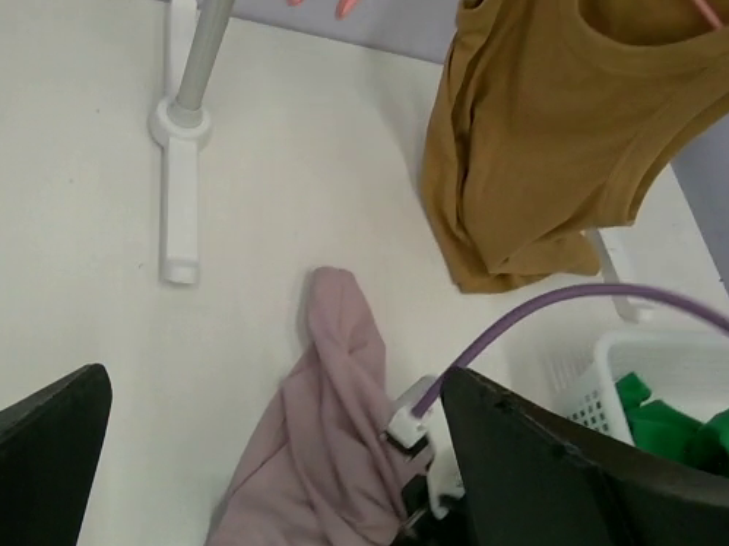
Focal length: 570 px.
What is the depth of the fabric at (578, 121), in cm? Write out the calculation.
Physical span ≈ 26.6 cm
Edge pixels: (431, 121), (715, 121)
Span in pixels = 715 - 431 = 284 px
Depth = focal length · physical span / span in pixels = 570 · 26.6 / 284 = 53.4 cm
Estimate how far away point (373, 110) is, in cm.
70.6
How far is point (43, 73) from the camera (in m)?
0.57
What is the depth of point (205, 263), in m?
0.54
